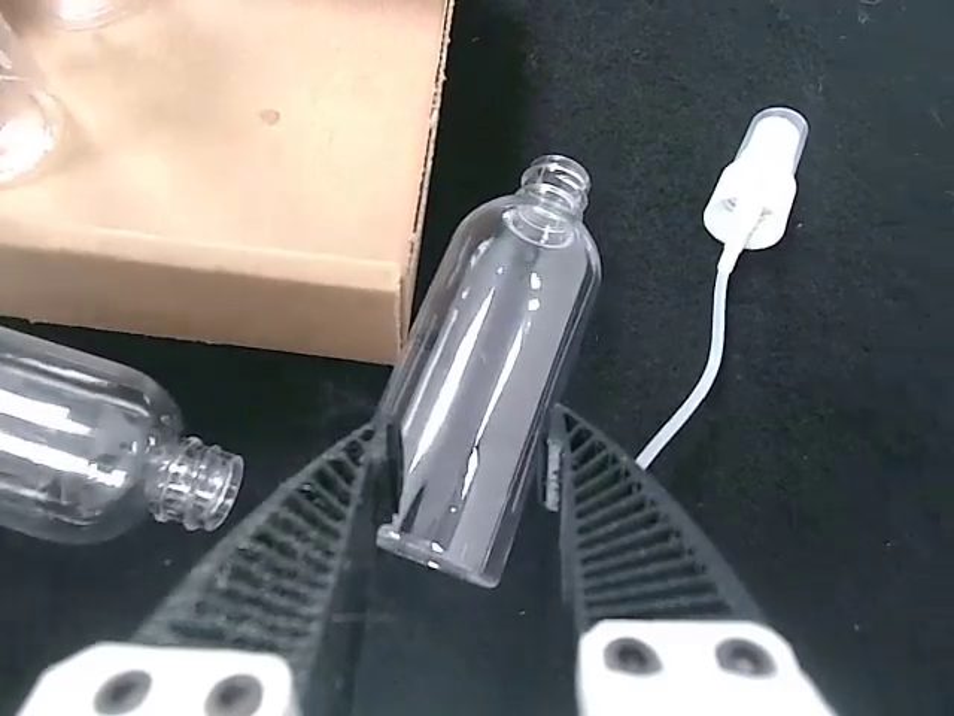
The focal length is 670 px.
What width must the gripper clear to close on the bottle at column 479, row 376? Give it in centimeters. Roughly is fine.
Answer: approximately 4 centimeters
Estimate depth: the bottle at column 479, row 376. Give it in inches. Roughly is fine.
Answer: approximately 6 inches
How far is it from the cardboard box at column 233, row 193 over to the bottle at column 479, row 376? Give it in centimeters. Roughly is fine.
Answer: approximately 10 centimeters
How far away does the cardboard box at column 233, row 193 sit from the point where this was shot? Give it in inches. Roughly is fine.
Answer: approximately 8 inches
